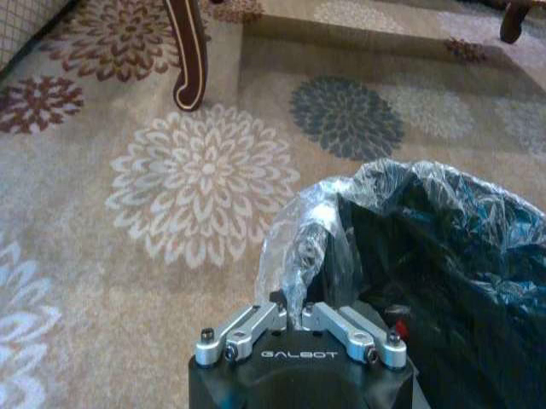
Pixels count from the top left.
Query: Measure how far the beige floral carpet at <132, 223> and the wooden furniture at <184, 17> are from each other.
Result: 38.5 cm or so.
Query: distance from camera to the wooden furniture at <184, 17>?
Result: Around 65.8 cm.
